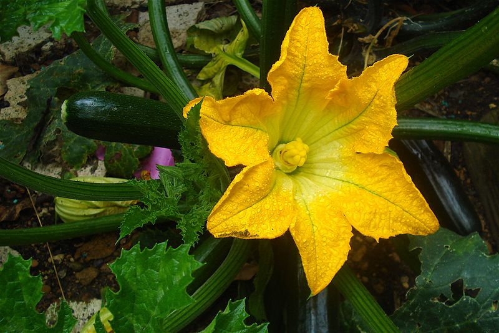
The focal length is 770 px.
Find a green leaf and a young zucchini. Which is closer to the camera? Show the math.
Green leaf: pixel (181, 188), depth ≈ 54.2 cm
Young zucchini: pixel (121, 119), depth ≈ 63.8 cm
Compare the depths: 54.2 < 63.8
Answer: green leaf
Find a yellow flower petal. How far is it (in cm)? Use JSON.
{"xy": [376, 195], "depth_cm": 52.7}
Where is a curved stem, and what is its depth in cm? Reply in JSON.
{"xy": [211, 287], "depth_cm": 60.2}
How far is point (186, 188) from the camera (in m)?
0.55
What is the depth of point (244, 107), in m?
0.52
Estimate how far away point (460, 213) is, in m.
0.70
